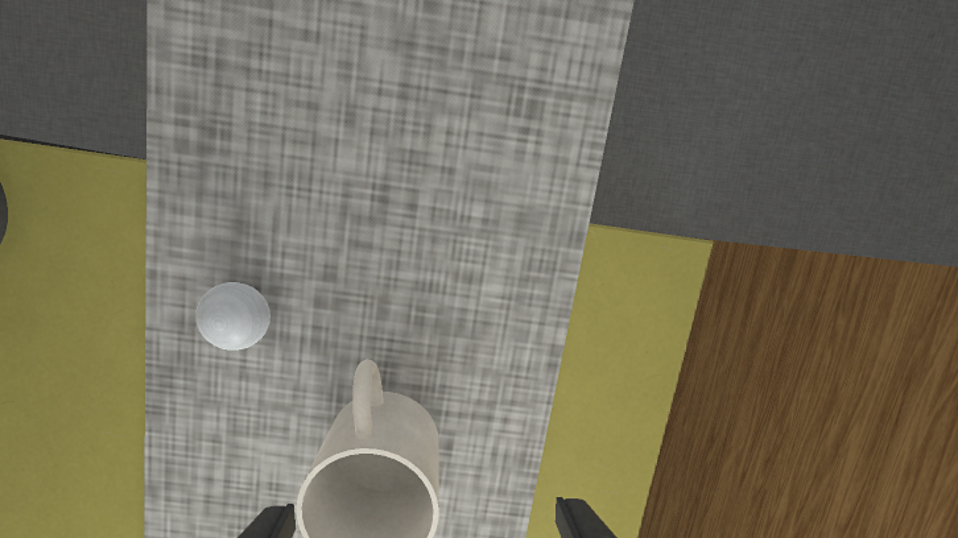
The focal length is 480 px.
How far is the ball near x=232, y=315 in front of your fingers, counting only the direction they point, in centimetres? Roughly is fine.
That'd be 17 centimetres.
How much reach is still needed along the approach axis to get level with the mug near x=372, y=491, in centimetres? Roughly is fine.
Still 21 centimetres.
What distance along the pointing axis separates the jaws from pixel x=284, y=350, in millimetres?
211 millimetres ahead.
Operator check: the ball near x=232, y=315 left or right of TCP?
My answer: left.
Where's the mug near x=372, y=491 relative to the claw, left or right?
For the mug near x=372, y=491, it's left.
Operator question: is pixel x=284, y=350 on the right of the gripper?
No.
